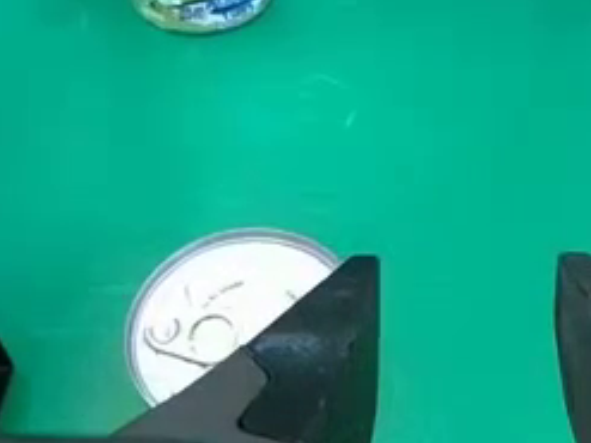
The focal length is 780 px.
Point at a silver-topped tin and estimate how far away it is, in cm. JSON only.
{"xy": [223, 312], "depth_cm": 28.3}
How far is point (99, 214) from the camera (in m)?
0.351
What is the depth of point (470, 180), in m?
0.375
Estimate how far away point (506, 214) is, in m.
0.362
